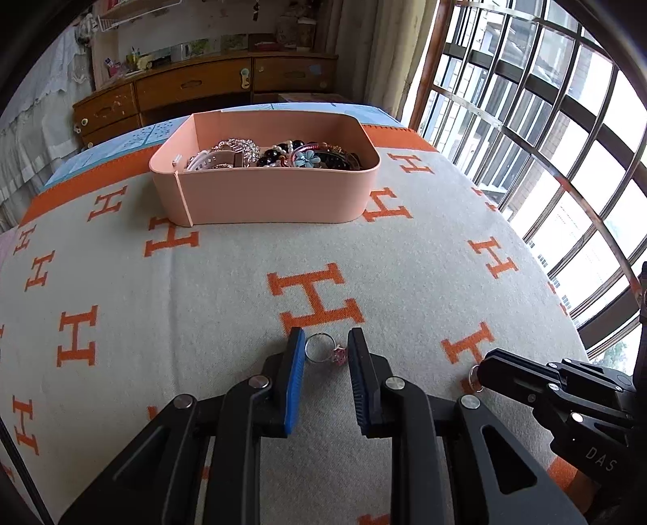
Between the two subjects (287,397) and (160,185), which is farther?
(160,185)

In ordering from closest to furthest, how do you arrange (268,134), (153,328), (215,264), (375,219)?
(153,328)
(215,264)
(375,219)
(268,134)

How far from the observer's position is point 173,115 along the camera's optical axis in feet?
2.467

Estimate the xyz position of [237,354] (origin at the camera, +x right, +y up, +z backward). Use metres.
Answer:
(-0.044, -0.042, -0.120)

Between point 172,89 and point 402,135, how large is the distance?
3.060ft

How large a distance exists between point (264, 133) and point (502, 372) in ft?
0.951

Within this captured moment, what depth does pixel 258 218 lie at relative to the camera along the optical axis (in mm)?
173

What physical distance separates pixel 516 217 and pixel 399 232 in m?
0.572

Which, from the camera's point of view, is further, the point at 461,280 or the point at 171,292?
the point at 461,280

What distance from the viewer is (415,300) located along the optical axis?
152 mm

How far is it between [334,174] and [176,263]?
120 millimetres

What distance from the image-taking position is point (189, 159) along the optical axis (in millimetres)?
210

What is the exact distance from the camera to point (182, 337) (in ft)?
0.394

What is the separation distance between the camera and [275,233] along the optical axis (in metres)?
0.172

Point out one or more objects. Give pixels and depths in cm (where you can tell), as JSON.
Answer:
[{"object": "pink box", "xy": [275, 198], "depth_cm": 16.0}, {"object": "pink-stone ring", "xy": [324, 350]}, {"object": "blanket", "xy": [202, 291], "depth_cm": 13.8}]

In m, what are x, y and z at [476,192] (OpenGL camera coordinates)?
(0.192, 0.100, -0.254)

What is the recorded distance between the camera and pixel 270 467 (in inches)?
3.47

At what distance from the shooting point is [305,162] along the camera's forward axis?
187 millimetres
